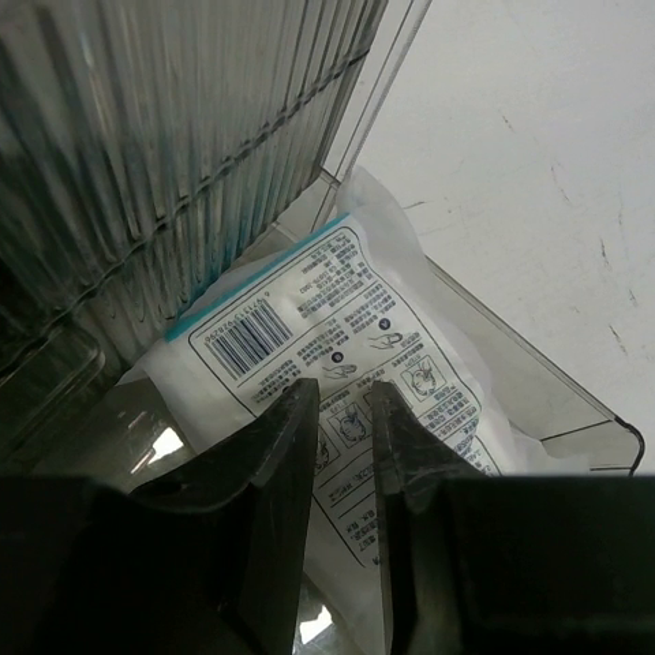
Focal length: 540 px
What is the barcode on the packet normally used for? Scanning to identify the product
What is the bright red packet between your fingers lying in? The packet is white, not red; it's in a clear plastic container
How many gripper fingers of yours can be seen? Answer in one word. Two
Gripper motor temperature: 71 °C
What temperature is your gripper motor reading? 71 °C
